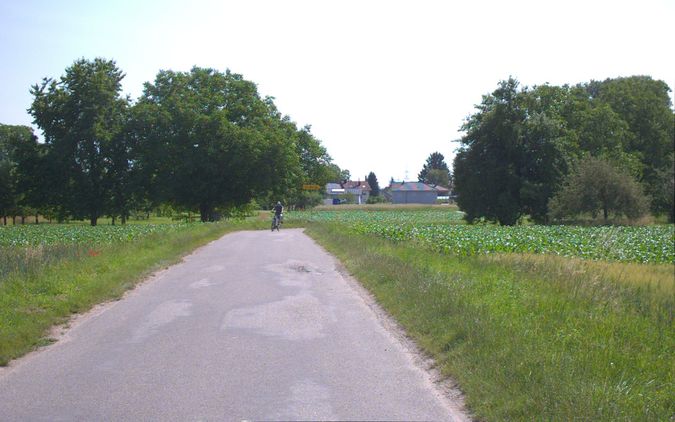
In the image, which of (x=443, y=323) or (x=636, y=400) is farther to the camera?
(x=443, y=323)

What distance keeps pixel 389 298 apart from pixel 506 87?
6477 centimetres

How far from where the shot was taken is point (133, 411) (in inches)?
337

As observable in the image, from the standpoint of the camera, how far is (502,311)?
12.4 meters

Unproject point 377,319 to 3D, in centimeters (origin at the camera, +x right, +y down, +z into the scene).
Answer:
(50, 135, 1447)

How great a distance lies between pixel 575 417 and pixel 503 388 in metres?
1.45

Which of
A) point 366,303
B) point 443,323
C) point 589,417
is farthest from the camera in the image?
point 366,303

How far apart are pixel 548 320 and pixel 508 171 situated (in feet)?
220

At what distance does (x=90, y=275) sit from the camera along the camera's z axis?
2159cm

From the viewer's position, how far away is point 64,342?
12.9 m

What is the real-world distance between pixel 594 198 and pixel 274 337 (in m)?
63.0

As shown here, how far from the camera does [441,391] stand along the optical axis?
9317mm

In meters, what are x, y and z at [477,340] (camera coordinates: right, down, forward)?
(1.27, 1.19, 10.76)

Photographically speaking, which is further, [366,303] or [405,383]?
[366,303]

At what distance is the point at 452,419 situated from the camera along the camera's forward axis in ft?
27.0

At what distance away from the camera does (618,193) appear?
73209 millimetres

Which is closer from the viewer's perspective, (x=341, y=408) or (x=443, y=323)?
(x=341, y=408)

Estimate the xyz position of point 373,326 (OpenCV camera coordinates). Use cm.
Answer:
(44, 136, 1378)

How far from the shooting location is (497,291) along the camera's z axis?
14.8m

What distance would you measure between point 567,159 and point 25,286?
212 feet

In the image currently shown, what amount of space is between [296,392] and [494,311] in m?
3.77

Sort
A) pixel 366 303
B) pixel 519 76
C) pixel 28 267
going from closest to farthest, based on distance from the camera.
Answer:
pixel 366 303, pixel 28 267, pixel 519 76

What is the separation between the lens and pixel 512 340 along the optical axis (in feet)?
33.8
